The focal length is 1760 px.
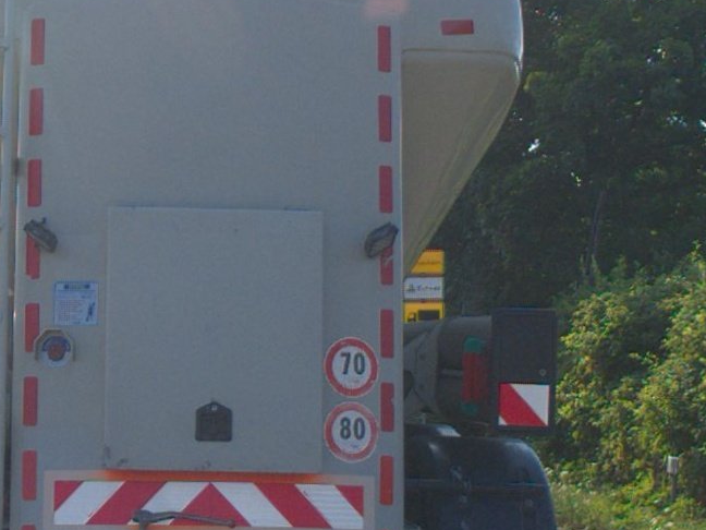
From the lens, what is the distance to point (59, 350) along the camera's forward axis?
5892 millimetres

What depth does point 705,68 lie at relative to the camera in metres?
25.4

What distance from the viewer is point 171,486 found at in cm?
576

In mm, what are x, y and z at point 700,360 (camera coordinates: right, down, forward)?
(3047, 812, 16072)

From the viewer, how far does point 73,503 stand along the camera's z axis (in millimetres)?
5788

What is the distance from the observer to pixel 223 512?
582 centimetres

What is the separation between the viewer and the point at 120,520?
5.74m

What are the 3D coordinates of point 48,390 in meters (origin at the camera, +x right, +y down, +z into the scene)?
(-1.03, 0.40, 5.88)

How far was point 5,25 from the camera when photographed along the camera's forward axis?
618cm

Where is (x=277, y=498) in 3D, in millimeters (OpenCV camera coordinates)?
(-251, 741, 5837)

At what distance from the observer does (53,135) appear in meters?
6.07

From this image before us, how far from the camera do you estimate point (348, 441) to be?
5.91 metres
